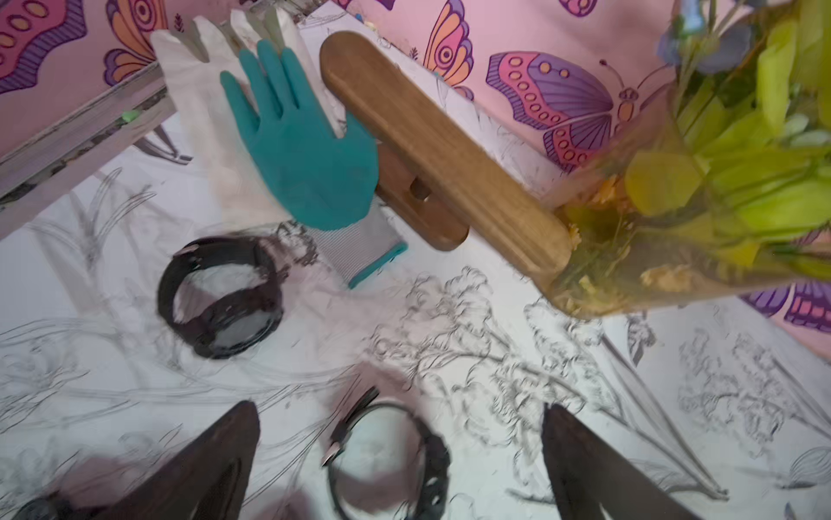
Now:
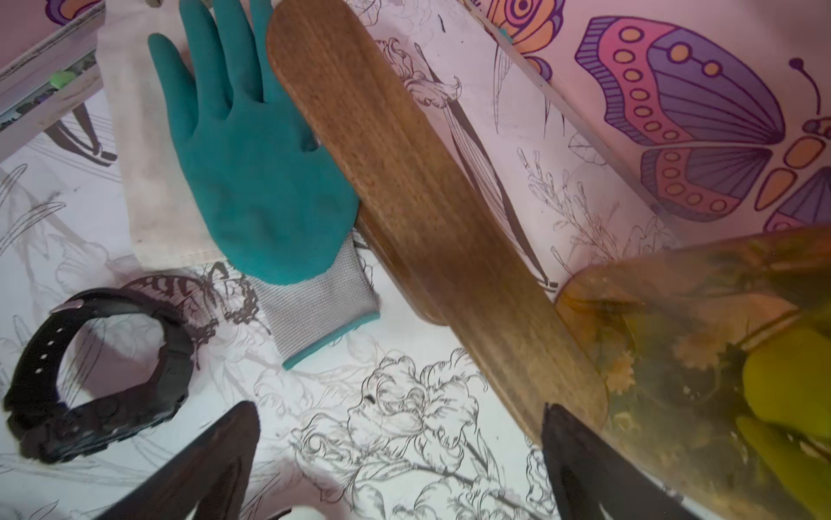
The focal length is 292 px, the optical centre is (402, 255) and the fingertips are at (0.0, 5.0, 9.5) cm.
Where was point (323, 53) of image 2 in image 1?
[357, 62]
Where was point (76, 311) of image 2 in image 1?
[190, 255]
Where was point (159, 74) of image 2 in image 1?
[227, 96]
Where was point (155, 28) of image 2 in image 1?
[220, 70]
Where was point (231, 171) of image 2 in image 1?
[288, 153]
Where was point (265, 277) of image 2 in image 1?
[322, 225]
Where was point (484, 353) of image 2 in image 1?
[493, 220]
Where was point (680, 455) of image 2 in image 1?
[616, 267]
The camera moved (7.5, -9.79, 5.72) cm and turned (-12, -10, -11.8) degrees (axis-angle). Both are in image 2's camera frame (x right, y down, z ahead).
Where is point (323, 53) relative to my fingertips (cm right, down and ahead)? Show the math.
In image 1: (357, 62)
Lens distortion: small
Corrected for the turn = (357, 62) rotated by (12, 10, 11.8) degrees = (460, -42)
Disparity in x = 460 - 323 = 137 px
Pixels from centre = 460 - 402 = 58 px
Depth = (focal length × move right - pixels from centre × move ahead) / disparity = (292 × 7.5 - 58 × 5.72) / 137 = (2190 - 331.76) / 137 = 1858.24 / 137 = 13.6 cm
Right of the camera ≈ -3.7 cm
Down from the camera ≈ -8.8 cm
From the fingertips = (right, down, depth) - fingertips = (-3.7, -8.8, 13.6) - (0.0, 5.0, 9.5) = (-3.7, -13.8, 4.1) cm
Between the fingers? no
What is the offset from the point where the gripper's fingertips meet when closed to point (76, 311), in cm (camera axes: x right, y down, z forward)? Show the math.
In image 1: (190, 255)
Lens distortion: small
Corrected for the turn = (190, 255) rotated by (12, 10, 11.8) degrees = (264, 160)
Disparity in x = 264 - 76 = 188 px
Pixels from centre = 264 - 402 = -138 px
Depth = (focal length × move right - pixels from centre × move ahead) / disparity = (292 × 7.5 - (-138) × 5.72) / 188 = (2190 - (-789.36)) / 188 = 2979.36 / 188 = 15.8 cm
Right of the camera ≈ -17.7 cm
Down from the camera ≈ 2.9 cm
From the fingertips = (right, down, depth) - fingertips = (-17.7, 2.9, 15.8) - (0.0, 5.0, 9.5) = (-17.7, -2.1, 6.3) cm
Between the fingers? no
